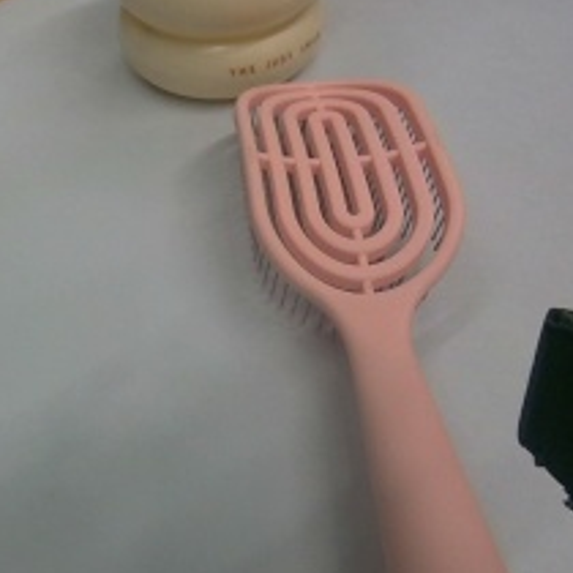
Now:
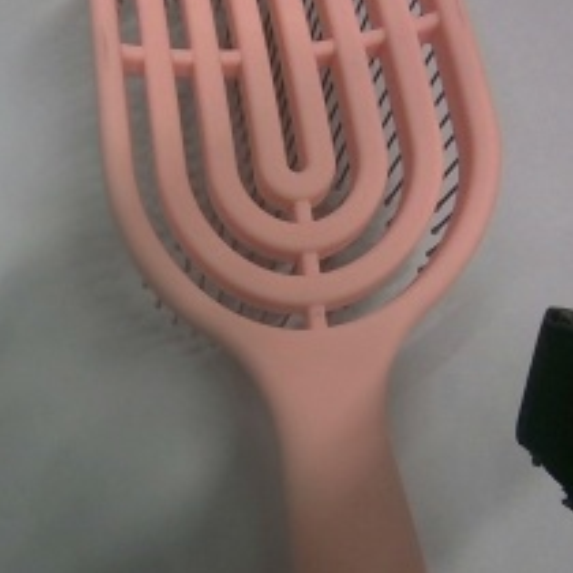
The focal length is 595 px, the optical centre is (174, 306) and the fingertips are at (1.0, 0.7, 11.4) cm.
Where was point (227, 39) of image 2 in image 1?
[312, 153]
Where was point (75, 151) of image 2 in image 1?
[214, 224]
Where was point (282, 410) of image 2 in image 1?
[351, 336]
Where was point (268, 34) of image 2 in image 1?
[334, 153]
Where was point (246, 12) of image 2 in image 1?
[322, 142]
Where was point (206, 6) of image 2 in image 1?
[299, 138]
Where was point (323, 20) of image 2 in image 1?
[364, 147]
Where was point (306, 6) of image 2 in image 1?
[355, 141]
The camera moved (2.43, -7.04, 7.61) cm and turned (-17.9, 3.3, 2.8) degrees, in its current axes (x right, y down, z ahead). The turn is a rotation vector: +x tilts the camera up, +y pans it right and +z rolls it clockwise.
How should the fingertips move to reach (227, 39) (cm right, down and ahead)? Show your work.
In image 1: (312, 153)
Lens distortion: small
With the camera's turn undone = (312, 153) rotated by (17.9, -3.3, -2.8) degrees = (280, -74)
Parallax in y = -74 - 39 = -113 px
Pixels from centre = -74 - 306 = -380 px
Depth = (focal length * move down - pixels from centre * move ahead) / parallax = (595 * (-7.04) - (-380) * 7.61) / (-113) = (-4188.8 - (-2891.8)) / (-113) = -1297 / (-113) = 11.5 cm
Right of the camera = (x - centre x) * depth / focal length = (227 - 174) * 11.5 / 595 = 1.0 cm
Down from the camera = (y - centre y) * depth / focal length = (39 - 306) * 11.5 / 595 = -5.2 cm
From the fingertips = (right, down, depth) - fingertips = (1.0, -5.2, 11.5) - (1.0, 0.7, 11.4) = (0.0, -5.9, 0.1) cm
Between the fingers? no
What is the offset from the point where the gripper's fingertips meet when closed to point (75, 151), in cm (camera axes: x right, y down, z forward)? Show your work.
In image 1: (214, 224)
Lens distortion: small
With the camera's turn undone = (214, 224) rotated by (17.9, -3.3, -2.8) degrees = (172, 18)
Parallax in y = 18 - 151 = -133 px
Pixels from centre = 18 - 306 = -288 px
Depth = (focal length * move down - pixels from centre * move ahead) / parallax = (595 * (-7.04) - (-288) * 7.61) / (-133) = (-4188.8 - (-2191.68)) / (-133) = -1997.12 / (-133) = 15.0 cm
Right of the camera = (x - centre x) * depth / focal length = (75 - 174) * 15.0 / 595 = -2.5 cm
Down from the camera = (y - centre y) * depth / focal length = (151 - 306) * 15.0 / 595 = -3.9 cm
From the fingertips = (right, down, depth) - fingertips = (-2.5, -3.9, 15.0) - (1.0, 0.7, 11.4) = (-3.5, -4.6, 3.6) cm
Between the fingers? no
